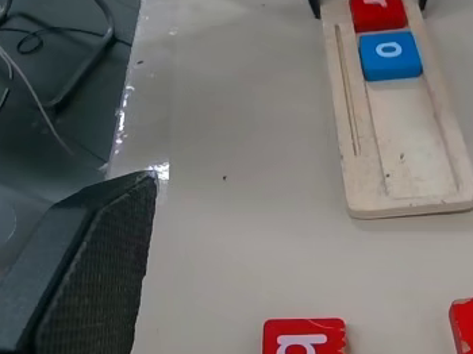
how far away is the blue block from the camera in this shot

12 inches.

